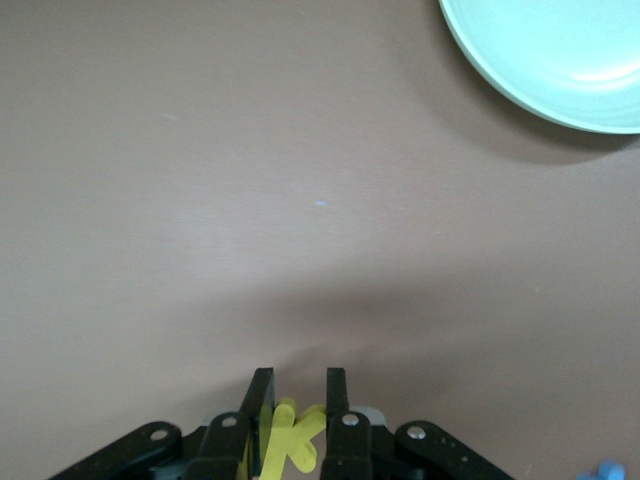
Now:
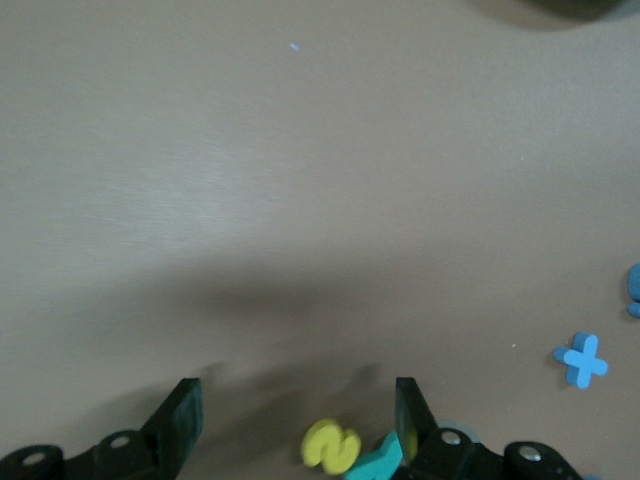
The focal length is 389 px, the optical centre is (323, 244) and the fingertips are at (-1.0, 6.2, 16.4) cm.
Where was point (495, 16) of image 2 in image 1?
[512, 155]
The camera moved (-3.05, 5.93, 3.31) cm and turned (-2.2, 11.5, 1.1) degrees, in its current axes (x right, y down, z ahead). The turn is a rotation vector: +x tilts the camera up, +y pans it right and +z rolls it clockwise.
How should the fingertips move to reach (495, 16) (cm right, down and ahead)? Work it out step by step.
Same point in image 1: (512, 155)
Lens distortion: small
Corrected for the turn = (512, 155) rotated by (2.2, -11.5, -1.1) degrees = (423, 143)
Shift in y = 143 − 16 = 127 px
Pixels from centre = 143 − 244 = -101 px
Depth = (focal length × move down − pixels from centre × move ahead) ÷ shift = (389 × 5.93 − (-101) × 3.31) ÷ 127 = (2306.77 − (-334.31)) ÷ 127 = 2641.08 ÷ 127 = 20.8 cm
Right of the camera = (x − centre x) × depth ÷ focal length = (495 − 323) × 20.8 ÷ 389 = 9.2 cm
Down from the camera = (y − centre y) × depth ÷ focal length = (16 − 244) × 20.8 ÷ 389 = -12.2 cm
Offset = (right, down, depth) − fingertips = (9.2, -12.2, 20.8) − (-1.0, 6.2, 16.4) = (10.2, -18.4, 4.4) cm
If I closed now, would that point be between the fingertips? no
